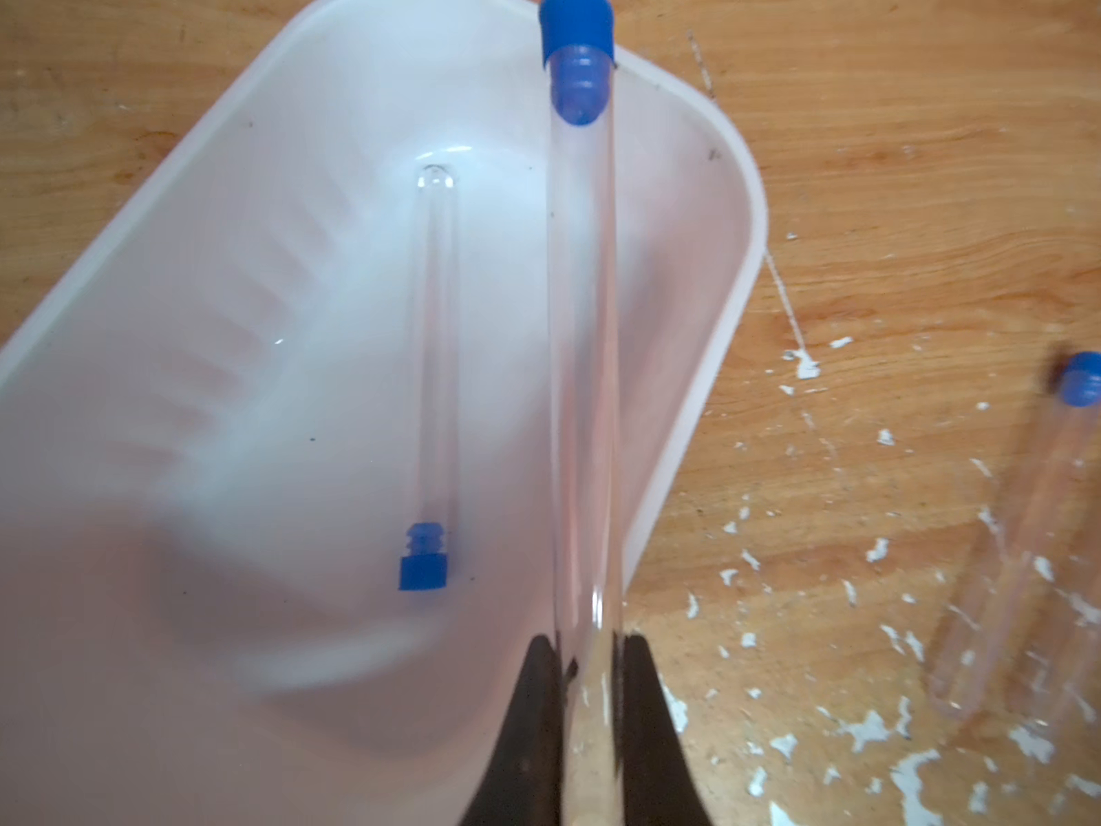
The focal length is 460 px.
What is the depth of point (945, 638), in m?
0.183
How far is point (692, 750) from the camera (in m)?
0.166
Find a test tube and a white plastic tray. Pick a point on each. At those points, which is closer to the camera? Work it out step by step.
Test tube: pixel (1019, 523), depth ≈ 19.6 cm
White plastic tray: pixel (188, 661), depth ≈ 14.7 cm
Compare the depths: 14.7 < 19.6
Closer to the camera: white plastic tray
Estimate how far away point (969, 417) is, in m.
0.205
